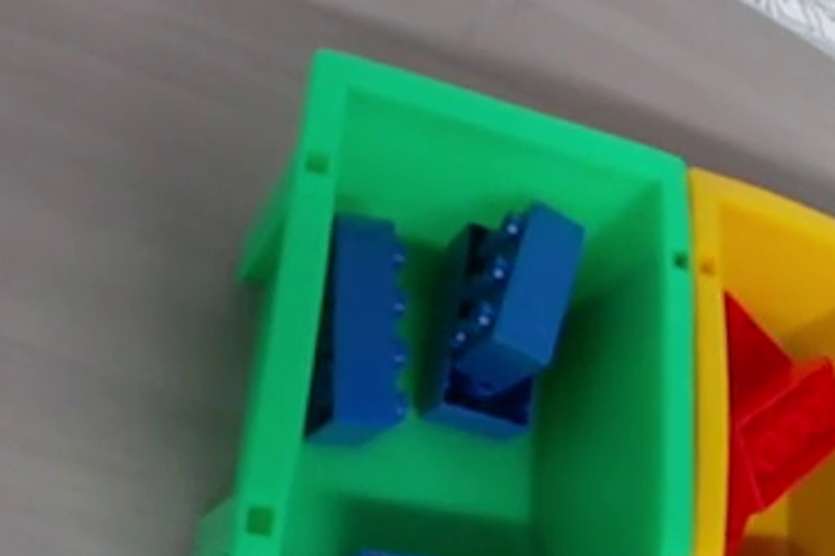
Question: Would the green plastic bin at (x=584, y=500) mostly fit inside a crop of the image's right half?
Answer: Yes

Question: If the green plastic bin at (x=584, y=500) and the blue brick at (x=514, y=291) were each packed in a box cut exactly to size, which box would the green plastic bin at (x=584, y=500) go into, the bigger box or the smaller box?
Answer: The bigger box

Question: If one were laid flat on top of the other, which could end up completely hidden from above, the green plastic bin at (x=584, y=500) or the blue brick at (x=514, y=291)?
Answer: The blue brick

